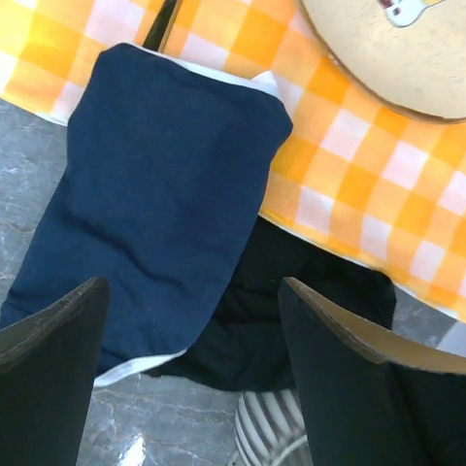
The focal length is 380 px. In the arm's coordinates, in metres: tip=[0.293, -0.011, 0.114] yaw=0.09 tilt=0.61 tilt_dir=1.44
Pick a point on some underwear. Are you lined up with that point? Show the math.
Underwear: pixel (151, 194)
Where the gripper would land, going straight down: (177, 241)
Offset right in the picture ~ -0.013 m
Offset up in the picture ~ 0.026 m
Picture right, in the arm's axes = (cos(yaw), sin(yaw)) = (cos(0.09), sin(0.09)) = (0.996, 0.090)
Picture up, in the arm's axes = (-sin(yaw), cos(yaw)) = (-0.090, 0.996)
Move = offset right * picture right + offset up * picture up = -0.013 * (0.996, 0.090) + 0.026 * (-0.090, 0.996) = (-0.015, 0.025) m
Target = tip + move = (0.293, -0.011) + (-0.015, 0.025) = (0.278, 0.014) m
Distance to move = sqrt((-0.015)**2 + 0.025**2) = 0.029 m
Lined up (within 0.02 m)? 0.029 >= 0.02, so no
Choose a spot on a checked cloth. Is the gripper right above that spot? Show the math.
Checked cloth: pixel (355, 155)
Where the gripper would land, going straight down: (177, 241)
Offset right in the picture ~ 0.119 m
Offset up in the picture ~ 0.042 m
Picture right, in the arm's axes = (cos(yaw), sin(yaw)) = (cos(0.09), sin(0.09)) = (0.996, 0.090)
Picture up, in the arm's axes = (-sin(yaw), cos(yaw)) = (-0.090, 0.996)
Move = offset right * picture right + offset up * picture up = 0.119 * (0.996, 0.090) + 0.042 * (-0.090, 0.996) = (0.115, 0.053) m
Target = tip + move = (0.293, -0.011) + (0.115, 0.053) = (0.408, 0.042) m
Distance to move = sqrt(0.115**2 + 0.053**2) = 0.127 m
Lined up (within 0.02 m)? 0.127 >= 0.02, so no
